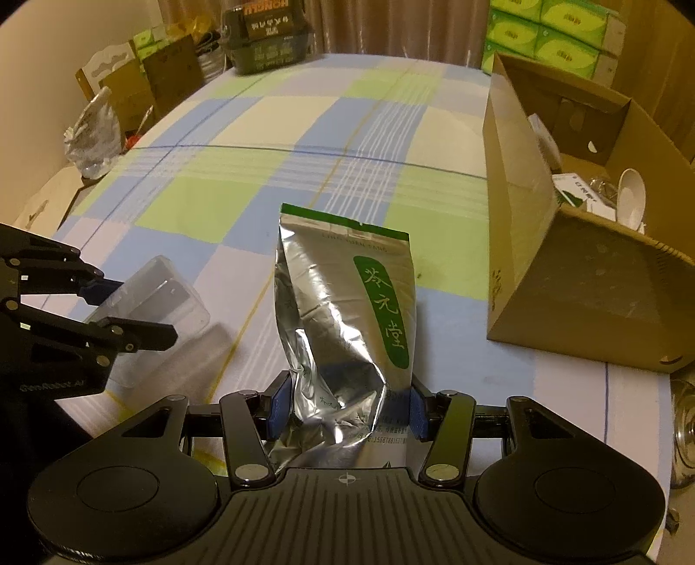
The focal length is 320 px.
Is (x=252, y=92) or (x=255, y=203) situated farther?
(x=252, y=92)

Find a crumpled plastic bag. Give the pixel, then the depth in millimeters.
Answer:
(93, 130), 792 millimeters

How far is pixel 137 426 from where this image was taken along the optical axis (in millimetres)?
66

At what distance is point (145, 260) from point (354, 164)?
10.01 inches

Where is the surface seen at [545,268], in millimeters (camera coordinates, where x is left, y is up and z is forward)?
(-105, 17, 148)

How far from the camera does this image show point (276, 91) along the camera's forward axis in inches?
19.50

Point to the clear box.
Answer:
[152,304]

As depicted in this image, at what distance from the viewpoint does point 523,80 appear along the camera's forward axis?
29.4 cm

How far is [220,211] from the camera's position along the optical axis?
32.3cm

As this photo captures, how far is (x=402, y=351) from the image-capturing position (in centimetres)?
12.1

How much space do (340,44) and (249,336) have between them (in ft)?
5.131

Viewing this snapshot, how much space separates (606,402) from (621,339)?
5.4 cm

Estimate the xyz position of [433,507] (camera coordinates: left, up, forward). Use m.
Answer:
(-0.015, -0.036, 0.047)

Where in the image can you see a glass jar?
(683,430)

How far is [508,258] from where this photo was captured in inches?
7.59

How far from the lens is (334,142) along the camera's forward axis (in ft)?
1.245

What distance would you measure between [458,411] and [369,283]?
0.068 metres

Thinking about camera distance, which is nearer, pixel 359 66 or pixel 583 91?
pixel 583 91

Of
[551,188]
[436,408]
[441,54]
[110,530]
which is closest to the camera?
[110,530]

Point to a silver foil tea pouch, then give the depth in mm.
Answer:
[347, 321], 118 mm

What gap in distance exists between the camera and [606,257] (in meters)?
0.125
